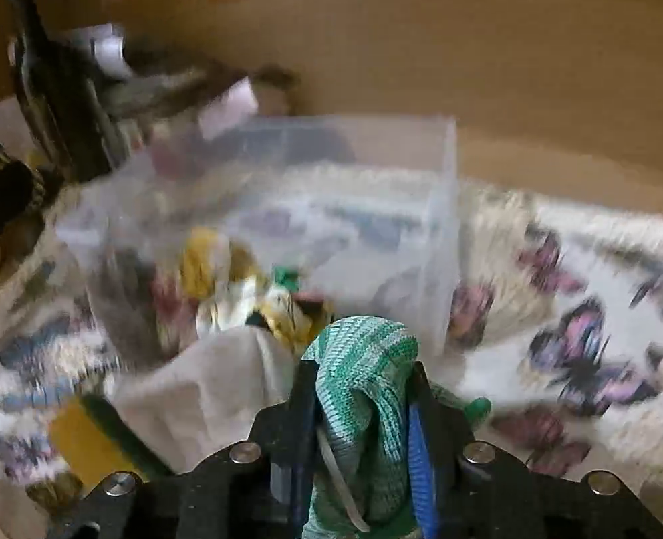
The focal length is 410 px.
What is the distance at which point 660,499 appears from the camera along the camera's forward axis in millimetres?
127

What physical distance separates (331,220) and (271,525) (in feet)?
0.946

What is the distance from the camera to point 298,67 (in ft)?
1.315

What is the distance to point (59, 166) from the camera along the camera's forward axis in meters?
0.341

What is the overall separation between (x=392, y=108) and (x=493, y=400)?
0.306 meters

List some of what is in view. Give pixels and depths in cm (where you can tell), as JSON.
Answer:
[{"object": "white cloth", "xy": [208, 387]}, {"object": "clear plastic box", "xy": [381, 193]}, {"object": "green knitted cloth", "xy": [361, 374], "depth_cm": 10.1}, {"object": "yellow-green sponge", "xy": [94, 434], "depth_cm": 12.4}, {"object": "butterfly cloth", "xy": [602, 313], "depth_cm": 21.4}]

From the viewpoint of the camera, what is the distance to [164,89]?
1.134 feet

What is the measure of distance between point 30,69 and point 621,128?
0.578m

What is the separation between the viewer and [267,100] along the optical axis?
15.16 inches

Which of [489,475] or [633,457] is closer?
[489,475]

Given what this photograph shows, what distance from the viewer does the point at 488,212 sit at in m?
0.324

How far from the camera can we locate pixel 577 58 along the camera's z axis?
0.956ft

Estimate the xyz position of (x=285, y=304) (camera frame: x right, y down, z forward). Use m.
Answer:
(-0.019, 0.014, 0.167)

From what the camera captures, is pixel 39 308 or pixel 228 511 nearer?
pixel 228 511

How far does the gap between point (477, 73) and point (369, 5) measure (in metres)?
0.123

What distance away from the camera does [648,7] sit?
0.745 feet

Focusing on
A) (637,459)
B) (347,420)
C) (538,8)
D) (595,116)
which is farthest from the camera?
(595,116)

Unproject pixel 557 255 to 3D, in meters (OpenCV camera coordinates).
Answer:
(0.158, -0.010, 0.260)
